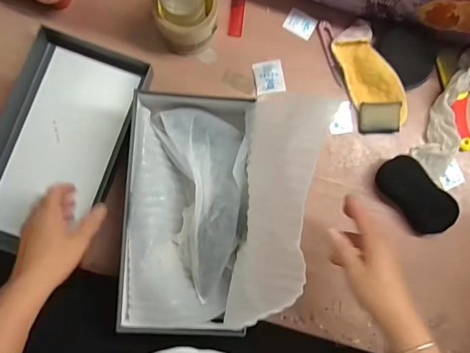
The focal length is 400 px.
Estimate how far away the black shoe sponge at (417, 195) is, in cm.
58.4
